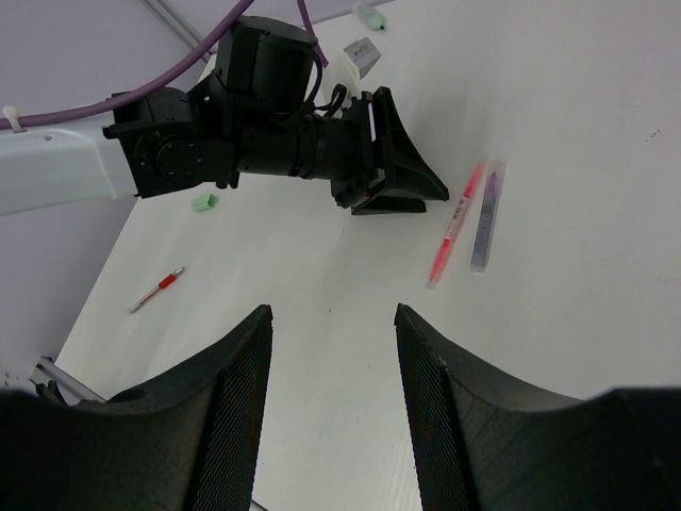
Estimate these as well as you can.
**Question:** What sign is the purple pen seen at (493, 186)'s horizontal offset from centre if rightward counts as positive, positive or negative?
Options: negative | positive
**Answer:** positive

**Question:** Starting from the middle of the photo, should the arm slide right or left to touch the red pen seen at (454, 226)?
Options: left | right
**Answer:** right

